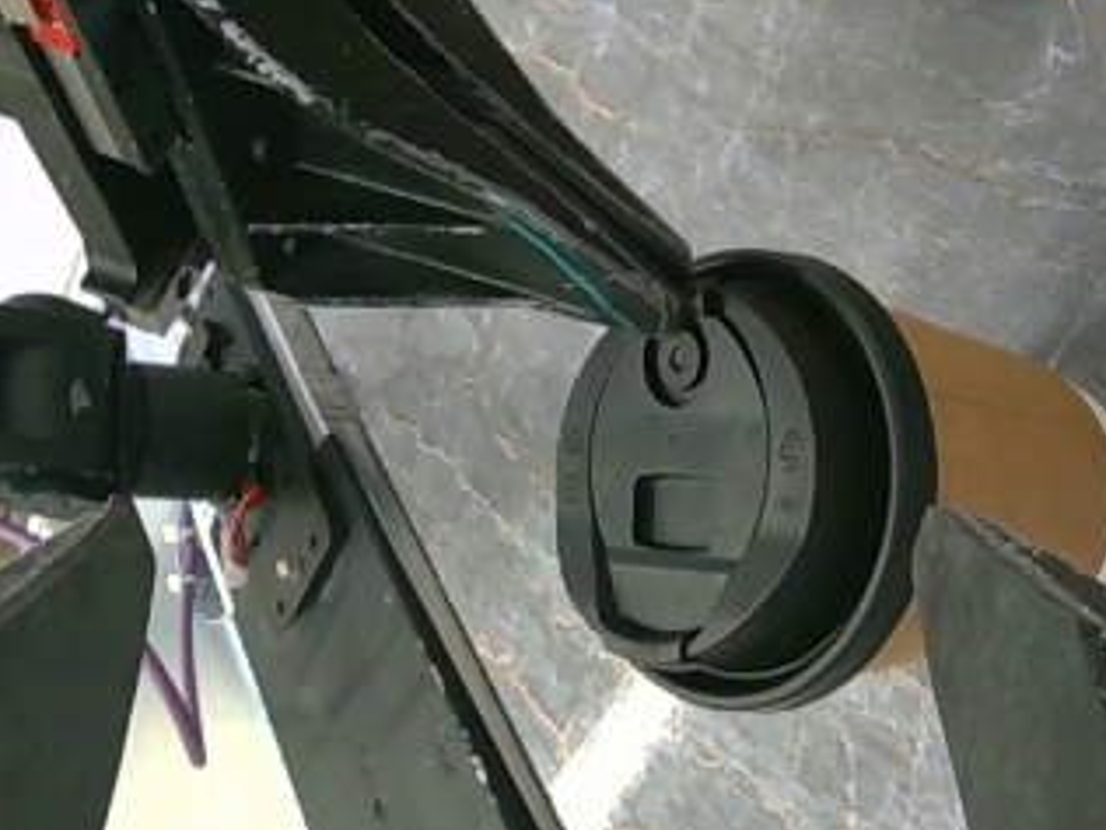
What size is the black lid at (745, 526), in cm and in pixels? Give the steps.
True size ≈ 8.4 cm
Edge pixels: (745, 253), (745, 709)
Apparent size = 709 - 253 = 456 px
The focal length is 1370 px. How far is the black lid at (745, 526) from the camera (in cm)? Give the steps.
Depth = focal length * true size / apparent size = 1370 * 8.4 / 456 = 25.2 cm
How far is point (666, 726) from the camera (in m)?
0.413
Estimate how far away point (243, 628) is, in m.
0.645
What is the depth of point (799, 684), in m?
0.241
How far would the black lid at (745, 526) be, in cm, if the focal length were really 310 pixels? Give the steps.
Depth = focal length * true size / apparent size = 310 * 8.4 / 456 = 5.7 cm
